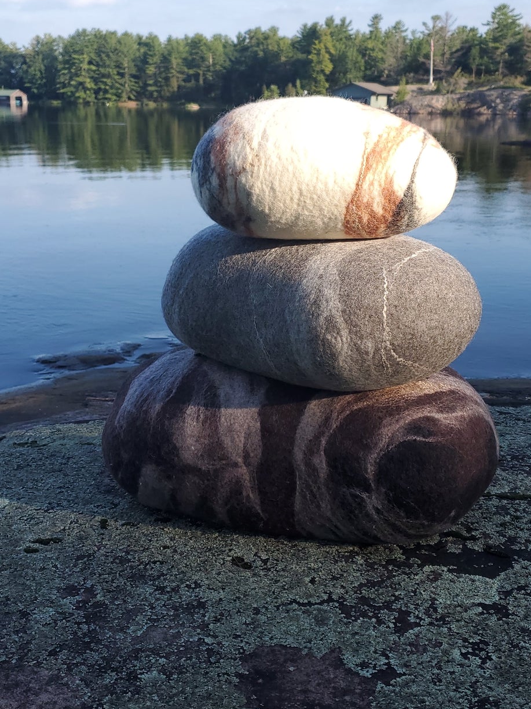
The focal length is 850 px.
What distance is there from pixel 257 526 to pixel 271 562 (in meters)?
0.36

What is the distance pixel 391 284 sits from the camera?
551 centimetres

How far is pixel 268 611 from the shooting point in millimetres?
5198

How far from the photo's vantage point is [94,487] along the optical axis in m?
7.29

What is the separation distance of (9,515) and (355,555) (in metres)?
2.75

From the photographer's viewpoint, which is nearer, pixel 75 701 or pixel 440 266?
pixel 75 701

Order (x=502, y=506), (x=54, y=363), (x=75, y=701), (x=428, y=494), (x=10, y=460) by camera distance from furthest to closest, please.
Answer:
(x=54, y=363) → (x=10, y=460) → (x=502, y=506) → (x=428, y=494) → (x=75, y=701)

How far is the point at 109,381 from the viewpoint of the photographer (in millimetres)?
13164

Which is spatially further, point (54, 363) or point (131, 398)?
point (54, 363)

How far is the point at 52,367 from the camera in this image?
14.7 metres

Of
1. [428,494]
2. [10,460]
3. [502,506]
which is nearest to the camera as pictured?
[428,494]

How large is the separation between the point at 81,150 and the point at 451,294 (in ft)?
188

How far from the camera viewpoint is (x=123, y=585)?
219 inches

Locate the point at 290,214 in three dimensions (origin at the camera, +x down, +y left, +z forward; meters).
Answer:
(-0.94, -0.17, 5.67)

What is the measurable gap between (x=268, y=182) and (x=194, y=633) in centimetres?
284

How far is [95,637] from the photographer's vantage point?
16.4ft

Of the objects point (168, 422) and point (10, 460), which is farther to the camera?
point (10, 460)

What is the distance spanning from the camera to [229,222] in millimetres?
6033

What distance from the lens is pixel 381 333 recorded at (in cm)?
547

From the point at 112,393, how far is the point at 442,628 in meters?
8.07

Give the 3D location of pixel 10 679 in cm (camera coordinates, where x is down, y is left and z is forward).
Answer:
(173, 136, 465)

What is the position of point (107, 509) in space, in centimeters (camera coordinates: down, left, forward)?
(122, 124, 678)

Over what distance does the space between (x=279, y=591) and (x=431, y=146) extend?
3.06 metres
